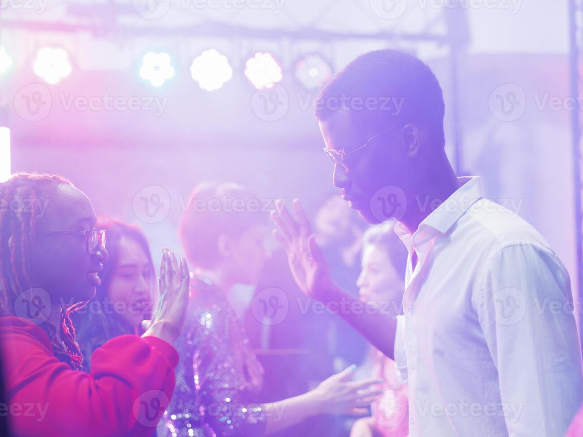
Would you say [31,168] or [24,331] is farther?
[31,168]

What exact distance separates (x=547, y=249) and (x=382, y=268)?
1938mm

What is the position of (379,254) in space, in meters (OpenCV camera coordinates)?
(0.49, 0.20, 3.23)

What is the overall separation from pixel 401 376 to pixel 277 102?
5189 millimetres

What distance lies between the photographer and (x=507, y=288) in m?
1.25

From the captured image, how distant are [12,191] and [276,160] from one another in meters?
6.09

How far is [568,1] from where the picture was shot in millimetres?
3839

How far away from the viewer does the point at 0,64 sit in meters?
3.50

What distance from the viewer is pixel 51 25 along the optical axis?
5.04 meters

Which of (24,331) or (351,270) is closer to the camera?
(24,331)

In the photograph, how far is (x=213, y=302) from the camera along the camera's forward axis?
2.50m

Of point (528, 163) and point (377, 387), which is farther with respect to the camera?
point (528, 163)

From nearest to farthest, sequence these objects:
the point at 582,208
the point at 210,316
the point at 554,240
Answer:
1. the point at 210,316
2. the point at 582,208
3. the point at 554,240

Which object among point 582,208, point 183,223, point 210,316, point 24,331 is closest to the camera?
point 24,331

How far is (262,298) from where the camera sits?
15.6ft

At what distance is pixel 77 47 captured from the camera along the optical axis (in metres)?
5.30

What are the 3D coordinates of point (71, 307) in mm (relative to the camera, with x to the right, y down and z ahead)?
(-667, 270, 1783)

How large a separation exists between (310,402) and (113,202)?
5.35 metres

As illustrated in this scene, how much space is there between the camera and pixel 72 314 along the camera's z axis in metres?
2.41

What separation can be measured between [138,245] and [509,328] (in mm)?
1779

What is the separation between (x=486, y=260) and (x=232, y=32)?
4336mm

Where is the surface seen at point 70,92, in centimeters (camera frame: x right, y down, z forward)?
(-244, -139, 648)

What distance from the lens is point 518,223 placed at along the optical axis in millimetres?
1354
